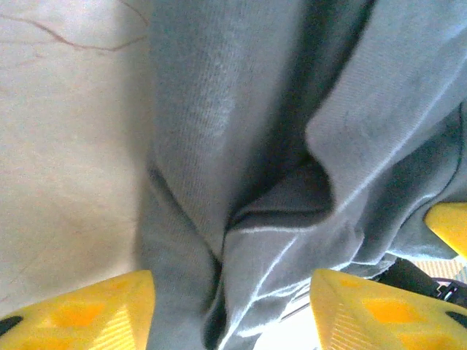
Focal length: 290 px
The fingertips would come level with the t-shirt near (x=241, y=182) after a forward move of 0.6 cm.
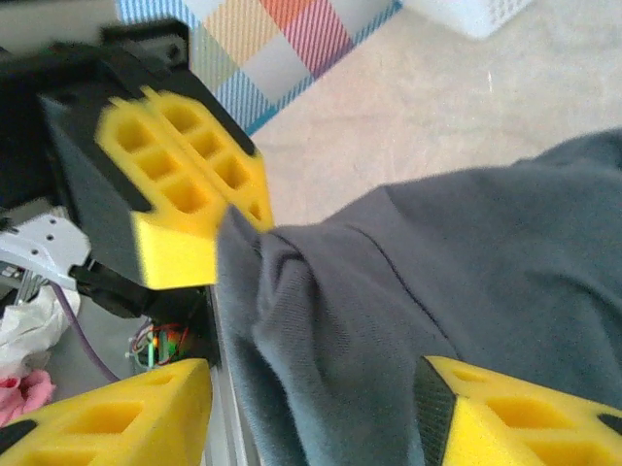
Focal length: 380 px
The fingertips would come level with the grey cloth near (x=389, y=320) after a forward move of 2.6 cm.
